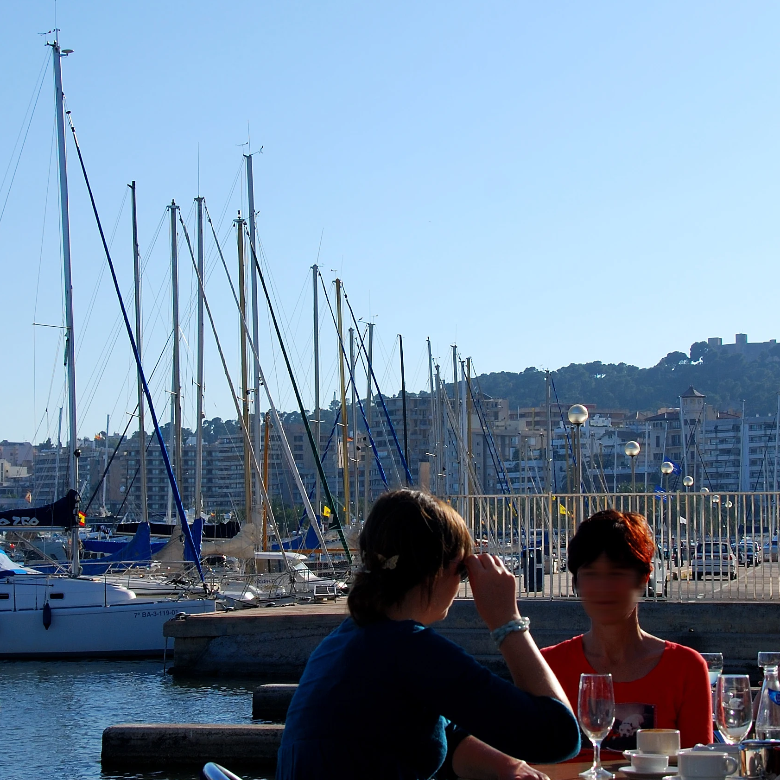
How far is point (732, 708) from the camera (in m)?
3.236
